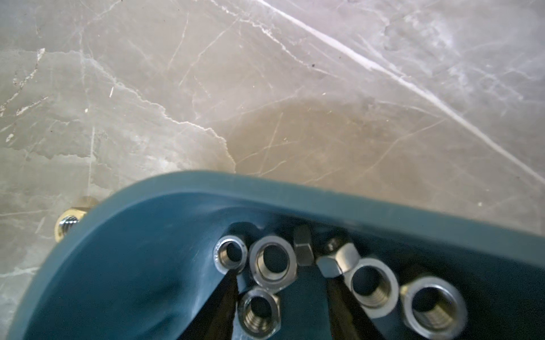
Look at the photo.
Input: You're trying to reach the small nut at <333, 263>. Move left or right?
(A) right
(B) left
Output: A
